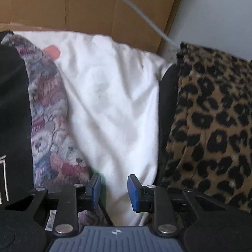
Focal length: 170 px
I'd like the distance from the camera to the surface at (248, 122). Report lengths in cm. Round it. 17 cm.
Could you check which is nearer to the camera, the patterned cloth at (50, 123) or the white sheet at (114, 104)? The patterned cloth.
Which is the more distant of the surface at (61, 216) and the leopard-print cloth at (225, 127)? The leopard-print cloth at (225, 127).
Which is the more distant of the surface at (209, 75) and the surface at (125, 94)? The surface at (125, 94).
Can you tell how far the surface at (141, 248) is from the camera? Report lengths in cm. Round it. 5 cm.
